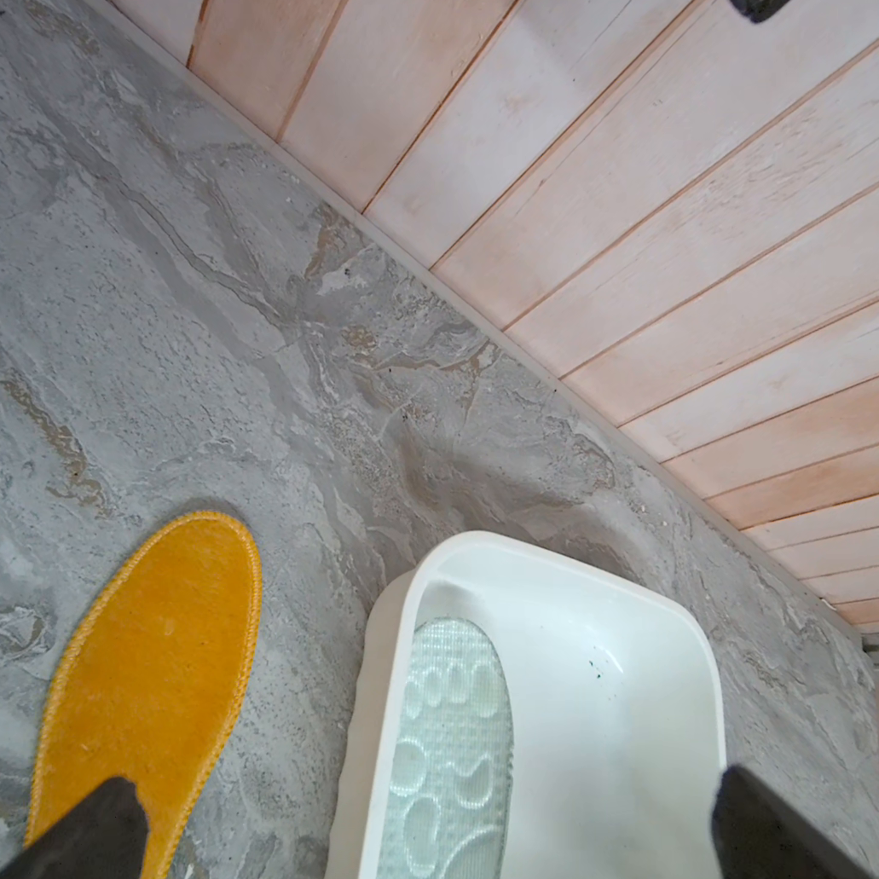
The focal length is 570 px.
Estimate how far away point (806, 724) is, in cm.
54.7
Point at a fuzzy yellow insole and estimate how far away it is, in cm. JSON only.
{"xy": [146, 697], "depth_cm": 25.1}
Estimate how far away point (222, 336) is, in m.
0.317
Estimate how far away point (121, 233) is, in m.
0.300
